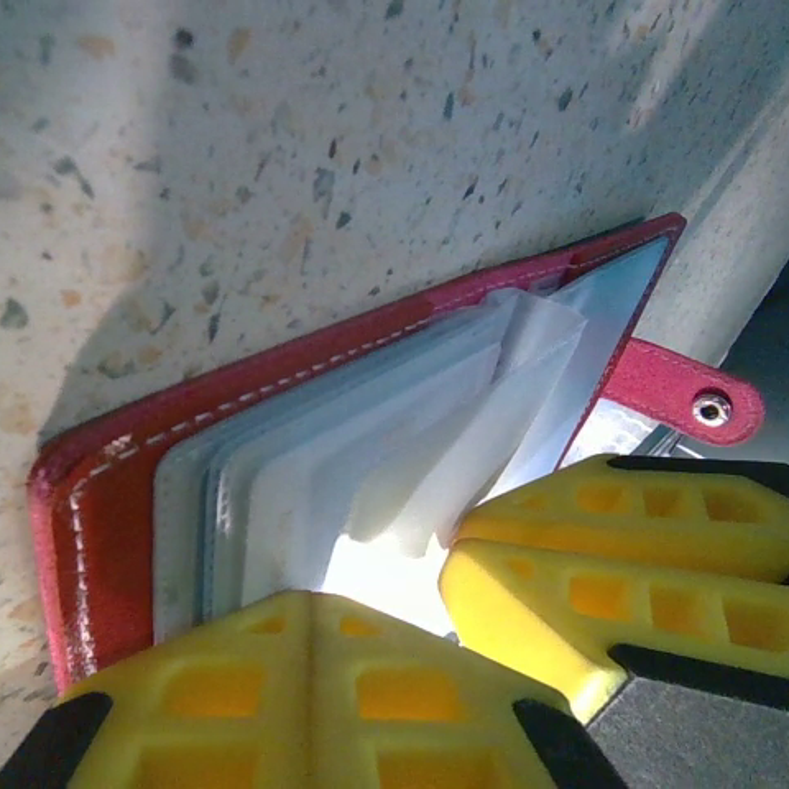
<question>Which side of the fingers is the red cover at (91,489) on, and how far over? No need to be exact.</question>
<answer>Left by 2 centimeters.</answer>
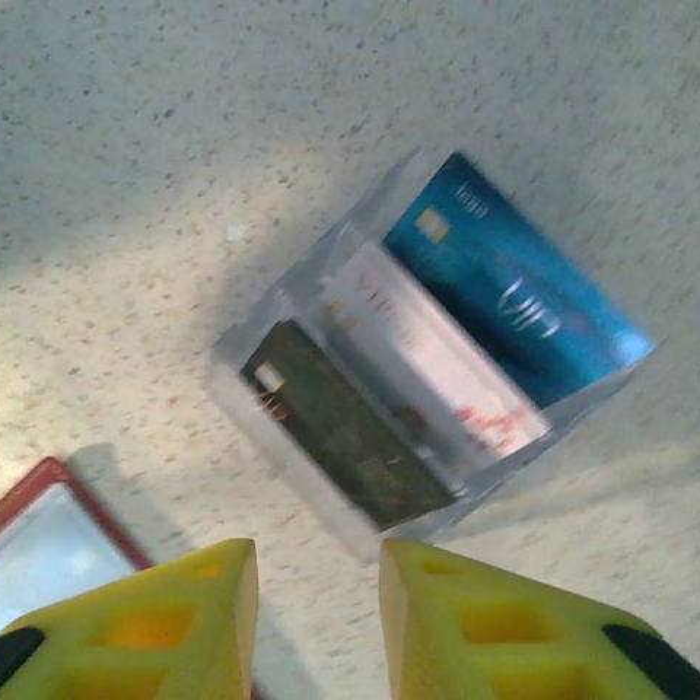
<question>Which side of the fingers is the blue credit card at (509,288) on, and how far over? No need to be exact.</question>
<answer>Right by 6 centimeters.</answer>
